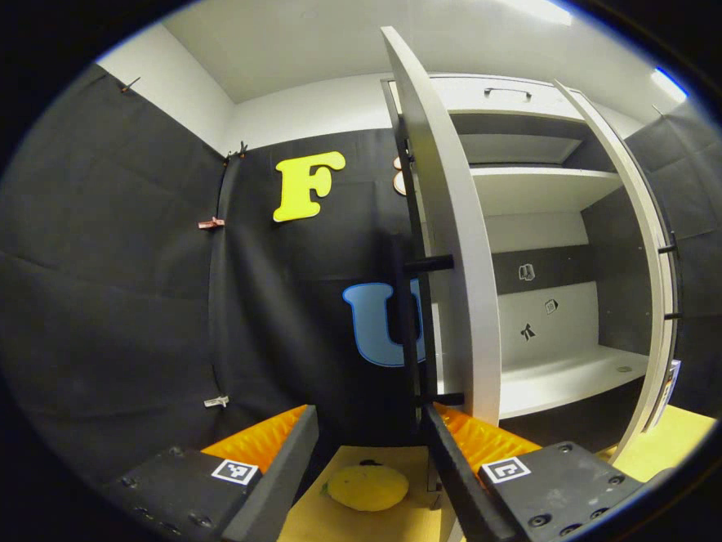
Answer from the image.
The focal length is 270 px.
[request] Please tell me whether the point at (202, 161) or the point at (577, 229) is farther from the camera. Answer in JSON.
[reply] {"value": "point at (202, 161)"}
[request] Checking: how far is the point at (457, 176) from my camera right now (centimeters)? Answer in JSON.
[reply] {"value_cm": 12.3}
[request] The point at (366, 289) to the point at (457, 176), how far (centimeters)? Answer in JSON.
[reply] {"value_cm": 83.5}
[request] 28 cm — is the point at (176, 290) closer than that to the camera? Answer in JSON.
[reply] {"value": false}
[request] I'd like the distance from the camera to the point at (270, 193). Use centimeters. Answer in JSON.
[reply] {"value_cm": 104.1}
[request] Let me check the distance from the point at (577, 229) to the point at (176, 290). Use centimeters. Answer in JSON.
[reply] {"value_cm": 121.9}
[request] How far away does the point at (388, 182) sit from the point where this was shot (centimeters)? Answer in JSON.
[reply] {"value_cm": 101.8}
